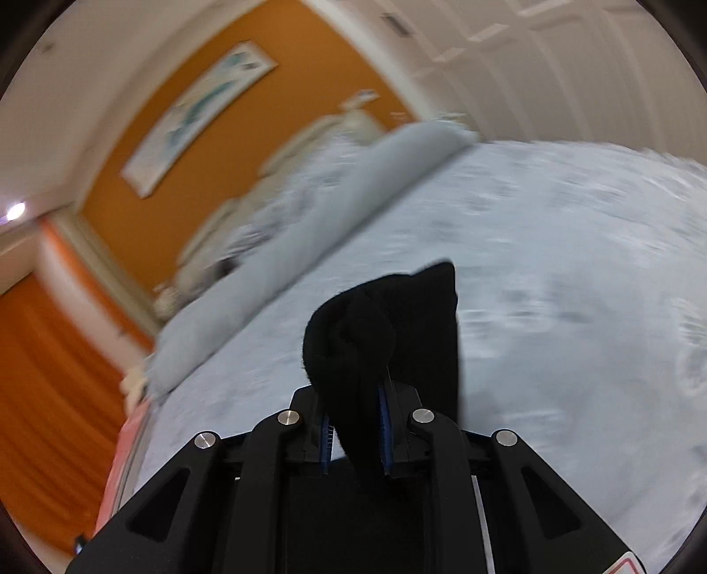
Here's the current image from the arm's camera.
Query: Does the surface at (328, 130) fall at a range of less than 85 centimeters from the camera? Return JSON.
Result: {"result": false}
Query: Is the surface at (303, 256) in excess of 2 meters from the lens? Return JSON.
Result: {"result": false}
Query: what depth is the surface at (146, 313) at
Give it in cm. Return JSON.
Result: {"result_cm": 184.8}
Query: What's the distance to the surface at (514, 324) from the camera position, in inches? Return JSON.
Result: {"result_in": 9.5}
